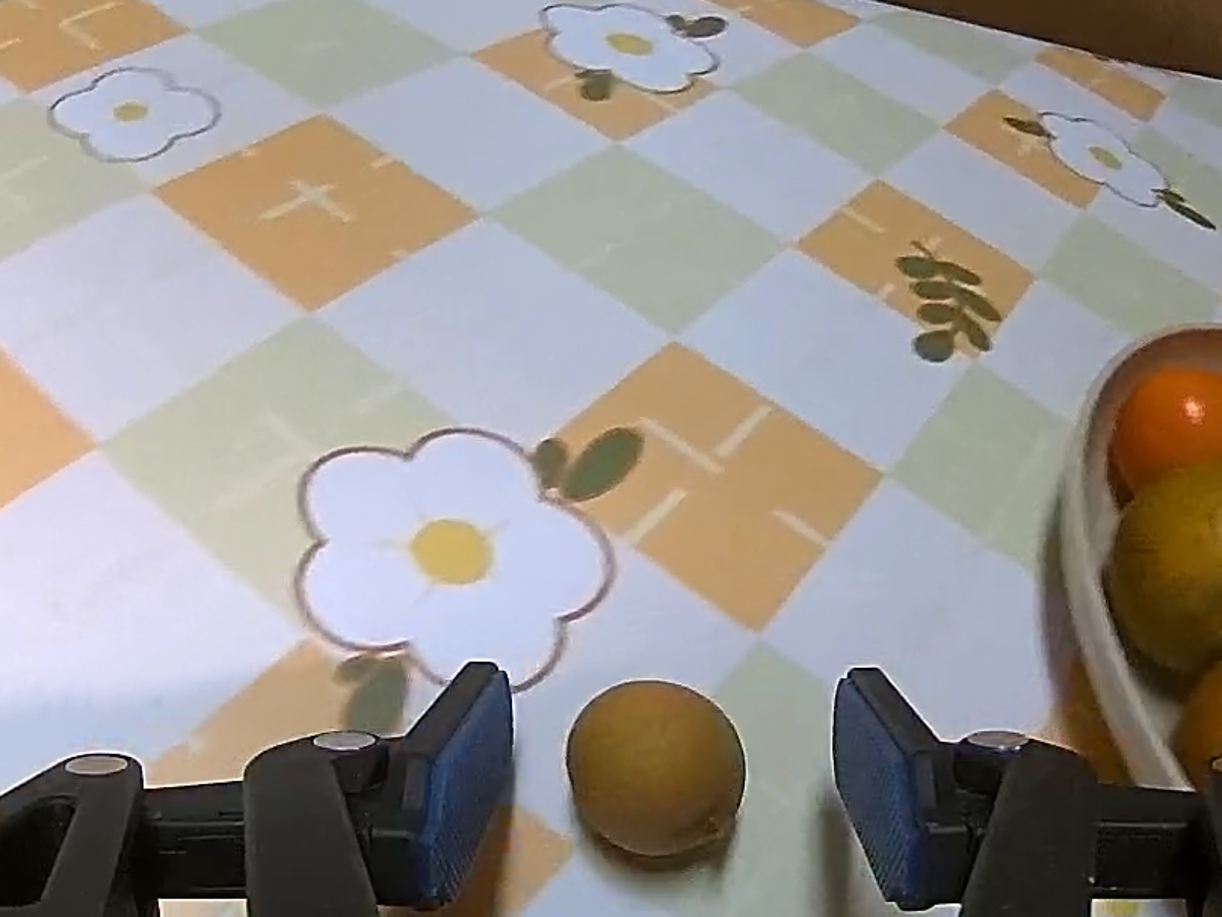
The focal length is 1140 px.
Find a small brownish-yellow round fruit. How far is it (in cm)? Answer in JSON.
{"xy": [657, 768], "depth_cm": 14.9}
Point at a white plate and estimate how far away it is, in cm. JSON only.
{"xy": [1083, 614], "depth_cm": 19.3}
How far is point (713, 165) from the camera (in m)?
0.30
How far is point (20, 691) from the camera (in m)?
0.15
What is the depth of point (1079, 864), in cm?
7.8
